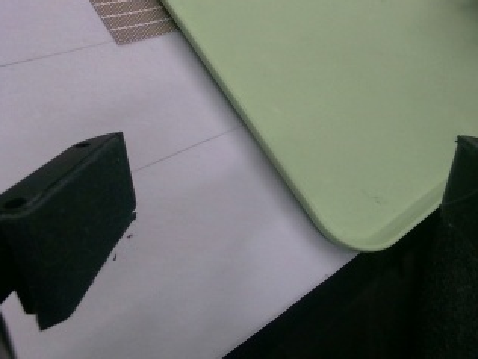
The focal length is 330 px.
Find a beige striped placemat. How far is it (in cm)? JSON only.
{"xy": [135, 17], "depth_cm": 22.9}
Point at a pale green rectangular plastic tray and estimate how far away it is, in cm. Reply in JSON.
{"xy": [360, 76], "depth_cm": 26.3}
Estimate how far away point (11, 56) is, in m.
0.191
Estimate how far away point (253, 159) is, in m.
0.207
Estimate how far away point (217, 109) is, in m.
0.216
